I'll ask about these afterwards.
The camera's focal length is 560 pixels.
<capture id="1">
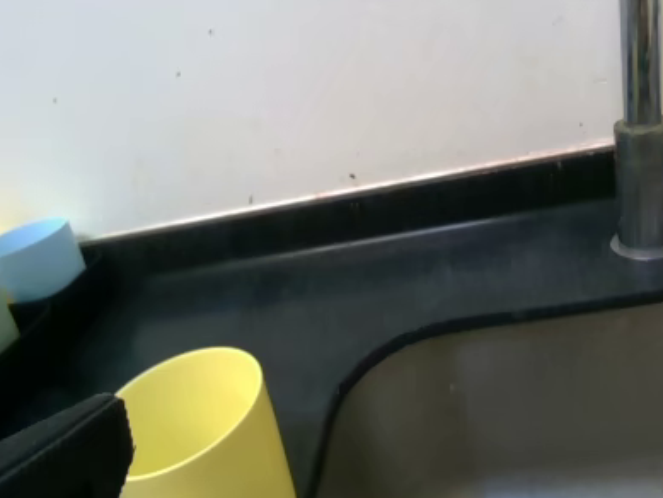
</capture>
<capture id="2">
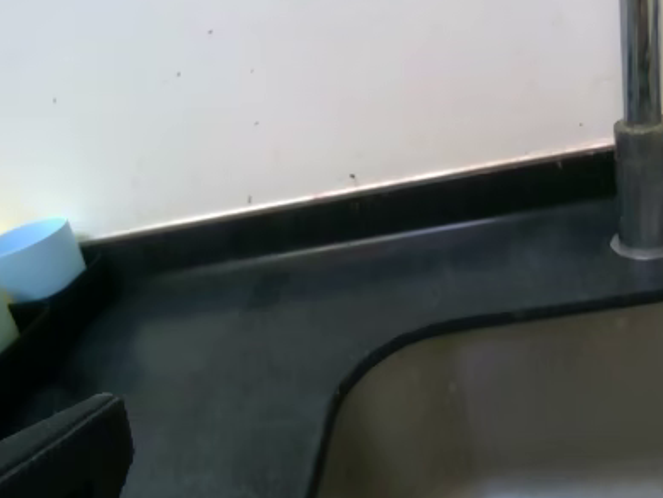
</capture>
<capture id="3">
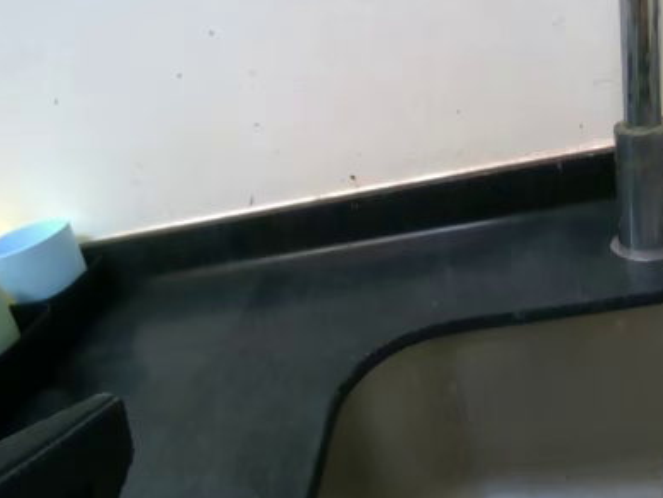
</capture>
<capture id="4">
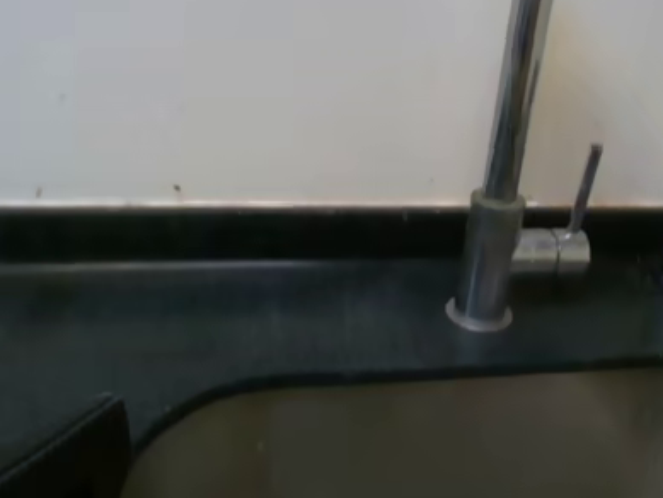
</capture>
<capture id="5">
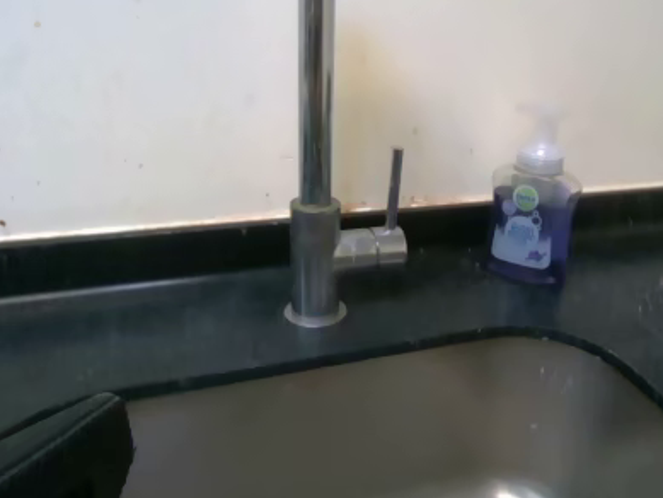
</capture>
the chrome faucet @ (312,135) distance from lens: 37 centimeters.
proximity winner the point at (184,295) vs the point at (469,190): The point at (184,295).
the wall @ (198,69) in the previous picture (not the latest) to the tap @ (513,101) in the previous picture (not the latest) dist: 24 centimeters.
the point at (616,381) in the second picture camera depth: 30 centimeters.
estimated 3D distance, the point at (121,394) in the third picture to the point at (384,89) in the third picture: 32 centimeters.
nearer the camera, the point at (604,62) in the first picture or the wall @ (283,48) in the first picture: The point at (604,62) in the first picture.
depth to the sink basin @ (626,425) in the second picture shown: 30 centimeters.
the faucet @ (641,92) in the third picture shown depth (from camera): 31 centimeters.
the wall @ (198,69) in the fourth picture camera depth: 43 centimeters.
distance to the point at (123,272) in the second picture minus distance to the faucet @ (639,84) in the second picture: 27 centimeters.
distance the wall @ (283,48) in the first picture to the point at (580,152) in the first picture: 27 centimeters.
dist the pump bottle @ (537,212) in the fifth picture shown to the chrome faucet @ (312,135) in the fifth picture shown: 20 centimeters.
